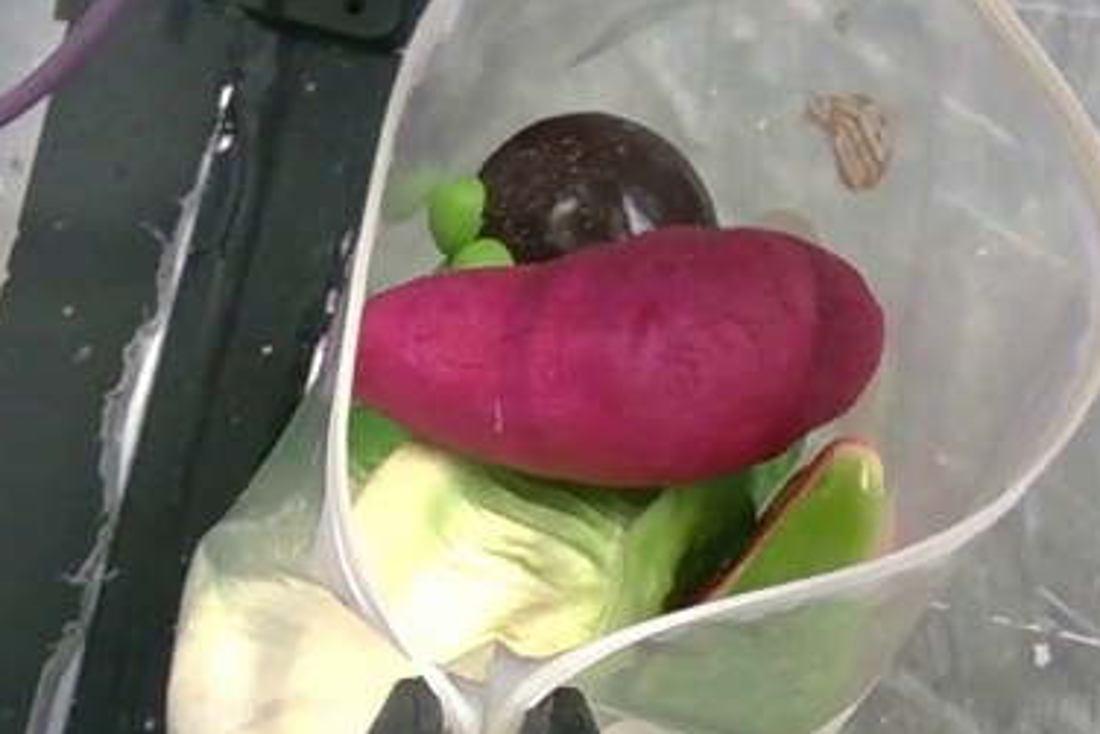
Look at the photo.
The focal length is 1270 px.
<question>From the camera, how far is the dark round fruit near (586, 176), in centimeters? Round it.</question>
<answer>Around 28 cm</answer>
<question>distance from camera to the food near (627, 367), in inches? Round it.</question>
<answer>Around 9 in</answer>
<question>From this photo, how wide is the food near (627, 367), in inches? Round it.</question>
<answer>Around 2 in</answer>
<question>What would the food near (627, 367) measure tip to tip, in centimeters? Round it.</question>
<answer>Around 10 cm</answer>
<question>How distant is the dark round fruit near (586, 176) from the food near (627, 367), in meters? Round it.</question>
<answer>Around 0.06 m</answer>
